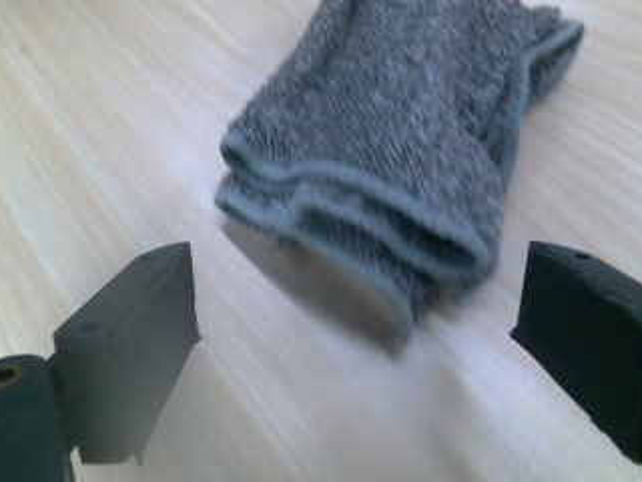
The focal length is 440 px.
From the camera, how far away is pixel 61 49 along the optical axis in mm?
211

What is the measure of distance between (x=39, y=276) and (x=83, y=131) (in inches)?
2.62

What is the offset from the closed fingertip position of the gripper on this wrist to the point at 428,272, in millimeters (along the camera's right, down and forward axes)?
(25, 3, 22)

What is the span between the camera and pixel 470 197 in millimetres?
133

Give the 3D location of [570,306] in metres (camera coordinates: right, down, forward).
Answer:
(0.045, 0.012, 0.079)

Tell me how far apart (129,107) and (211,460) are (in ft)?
0.489

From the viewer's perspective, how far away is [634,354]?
66mm

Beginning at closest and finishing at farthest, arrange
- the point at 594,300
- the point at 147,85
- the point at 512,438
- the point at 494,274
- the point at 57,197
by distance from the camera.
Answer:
the point at 594,300 → the point at 512,438 → the point at 494,274 → the point at 57,197 → the point at 147,85

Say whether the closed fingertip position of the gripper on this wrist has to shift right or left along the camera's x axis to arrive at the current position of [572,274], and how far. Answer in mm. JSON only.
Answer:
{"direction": "right", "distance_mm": 37}

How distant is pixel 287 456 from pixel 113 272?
0.292 feet

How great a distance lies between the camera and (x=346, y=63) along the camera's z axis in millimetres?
164

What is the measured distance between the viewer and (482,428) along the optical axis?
13.0 cm

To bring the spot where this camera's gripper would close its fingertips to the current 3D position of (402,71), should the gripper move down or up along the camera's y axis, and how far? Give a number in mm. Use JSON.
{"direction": "up", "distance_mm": 66}

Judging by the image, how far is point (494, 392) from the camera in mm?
134

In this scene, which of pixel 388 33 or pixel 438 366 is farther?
pixel 388 33

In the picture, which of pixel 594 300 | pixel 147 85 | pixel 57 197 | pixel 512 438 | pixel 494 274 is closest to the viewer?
pixel 594 300

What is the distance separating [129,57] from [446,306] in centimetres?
18.2

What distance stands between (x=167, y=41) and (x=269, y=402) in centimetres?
17.4

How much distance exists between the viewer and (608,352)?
71 mm

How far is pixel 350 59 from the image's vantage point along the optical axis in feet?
0.538

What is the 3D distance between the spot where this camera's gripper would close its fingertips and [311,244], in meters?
0.030

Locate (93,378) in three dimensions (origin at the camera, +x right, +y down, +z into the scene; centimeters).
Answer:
(-3.4, 2.0, 6.4)

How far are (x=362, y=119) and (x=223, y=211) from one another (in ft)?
0.195

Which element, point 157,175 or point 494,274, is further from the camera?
point 157,175

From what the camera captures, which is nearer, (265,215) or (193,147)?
(265,215)

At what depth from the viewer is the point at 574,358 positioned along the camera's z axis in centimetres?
7.8

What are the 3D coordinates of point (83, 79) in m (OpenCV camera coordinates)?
(-0.111, -0.075, 0.201)
